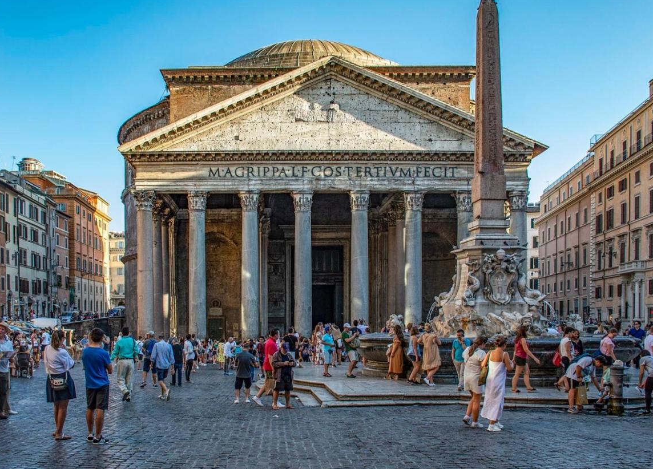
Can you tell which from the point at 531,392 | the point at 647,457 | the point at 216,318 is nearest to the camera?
the point at 647,457

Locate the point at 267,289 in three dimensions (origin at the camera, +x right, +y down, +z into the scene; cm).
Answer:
(-280, 261, 3884)

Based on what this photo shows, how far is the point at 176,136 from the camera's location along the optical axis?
103ft

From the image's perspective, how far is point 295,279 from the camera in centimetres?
3181

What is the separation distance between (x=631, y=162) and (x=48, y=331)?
31.2 meters

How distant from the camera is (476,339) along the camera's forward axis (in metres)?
11.1

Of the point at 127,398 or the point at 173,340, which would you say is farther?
the point at 173,340

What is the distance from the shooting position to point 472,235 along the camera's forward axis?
1583cm

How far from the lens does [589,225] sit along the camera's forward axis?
177 ft

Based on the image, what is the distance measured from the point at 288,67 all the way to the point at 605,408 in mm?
28630

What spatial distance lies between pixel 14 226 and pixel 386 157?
32949 millimetres

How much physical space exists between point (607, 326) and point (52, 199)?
5716 centimetres

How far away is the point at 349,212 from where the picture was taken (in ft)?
132

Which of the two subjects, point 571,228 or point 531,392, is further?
point 571,228

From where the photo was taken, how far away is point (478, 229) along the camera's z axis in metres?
15.6

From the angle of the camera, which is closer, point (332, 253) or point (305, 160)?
point (305, 160)

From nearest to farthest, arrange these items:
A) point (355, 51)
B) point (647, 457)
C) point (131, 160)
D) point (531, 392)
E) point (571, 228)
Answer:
point (647, 457) → point (531, 392) → point (131, 160) → point (355, 51) → point (571, 228)

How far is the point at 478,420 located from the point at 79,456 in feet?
18.2

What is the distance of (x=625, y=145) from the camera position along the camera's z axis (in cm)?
4683

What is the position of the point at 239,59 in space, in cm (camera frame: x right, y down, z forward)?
(-499, -1007, 4718)

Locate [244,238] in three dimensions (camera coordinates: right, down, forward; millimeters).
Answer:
(-3150, 143, 31568)

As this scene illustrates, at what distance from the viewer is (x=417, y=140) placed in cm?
3191

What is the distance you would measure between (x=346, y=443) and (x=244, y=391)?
8380mm
